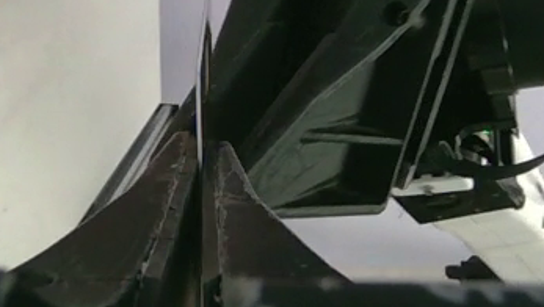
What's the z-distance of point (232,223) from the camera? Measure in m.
Maybe 0.095 m.

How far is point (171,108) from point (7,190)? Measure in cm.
They're about 42.8 cm apart.

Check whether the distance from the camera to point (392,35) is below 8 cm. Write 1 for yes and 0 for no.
0

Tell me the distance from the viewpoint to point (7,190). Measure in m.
That's 0.468 m.

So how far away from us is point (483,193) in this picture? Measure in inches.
Its depth is about 14.0 in.

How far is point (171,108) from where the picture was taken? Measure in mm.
Looks like 884 mm.

